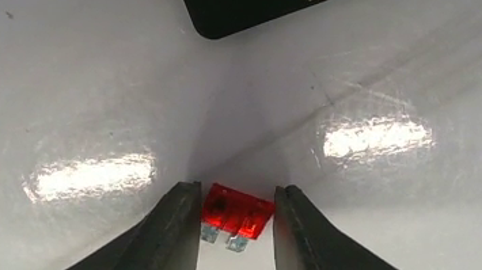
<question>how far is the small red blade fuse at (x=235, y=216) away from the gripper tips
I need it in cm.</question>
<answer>0.6</answer>
